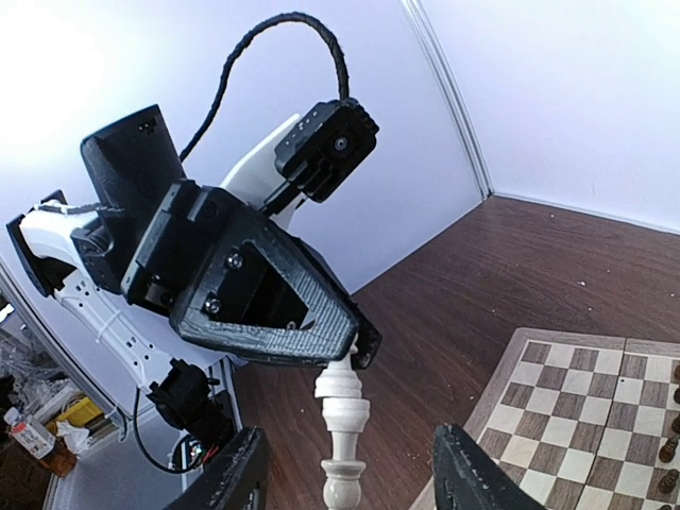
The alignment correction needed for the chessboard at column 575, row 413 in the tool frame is 22.3 centimetres to the right and 17.0 centimetres down.
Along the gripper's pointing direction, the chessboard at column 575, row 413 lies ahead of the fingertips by 13.1 centimetres.
